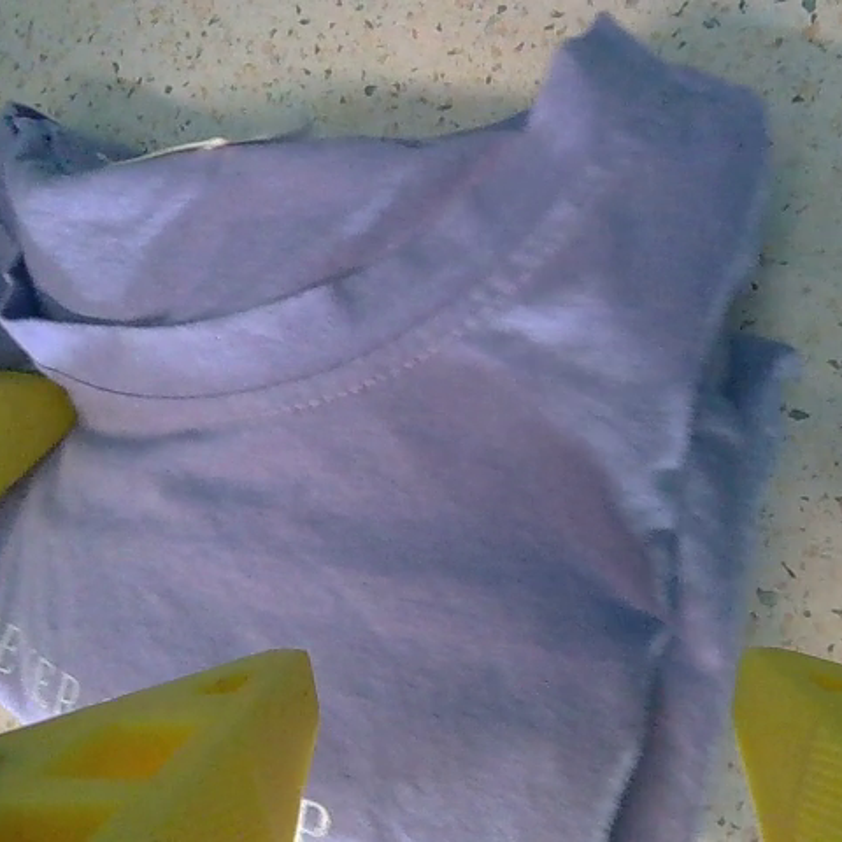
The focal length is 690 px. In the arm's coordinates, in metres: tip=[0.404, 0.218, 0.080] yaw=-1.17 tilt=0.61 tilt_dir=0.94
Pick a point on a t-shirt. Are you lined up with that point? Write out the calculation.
T-shirt: pixel (430, 416)
Going straight down, the gripper lands at: (611, 606)
Gap right in the image ≈ -0.040 m
Gap up in the image ≈ 0.041 m
Image right, in the arm's axes = (cos(yaw), sin(yaw)) = (cos(-1.17), sin(-1.17)) = (0.390, -0.921)
Image up, in the arm's axes = (-sin(yaw), cos(yaw)) = (0.921, 0.390)
Move = gap right × image right + gap up × image up = -0.040 × (0.390, -0.921) + 0.041 × (0.921, 0.390) = (0.022, 0.053) m
Goal = tip + move = (0.404, 0.218) + (0.022, 0.053) = (0.426, 0.271) m
Distance to move = √(0.022² + 0.053²) = 0.057 m
Lined up (within 0.02 m)? 0.057 ≥ 0.02, so no
